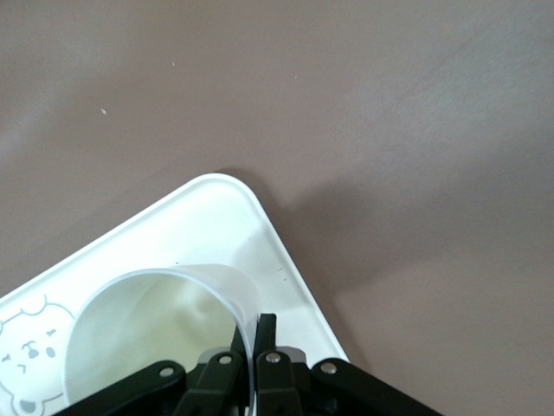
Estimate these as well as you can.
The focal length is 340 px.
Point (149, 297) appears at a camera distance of 18.0 cm.
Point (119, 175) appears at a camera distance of 24.9 cm.
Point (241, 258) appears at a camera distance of 23.7 cm.
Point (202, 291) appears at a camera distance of 20.6 cm.
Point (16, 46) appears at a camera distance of 25.0 cm.
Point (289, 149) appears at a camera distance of 22.9 cm.
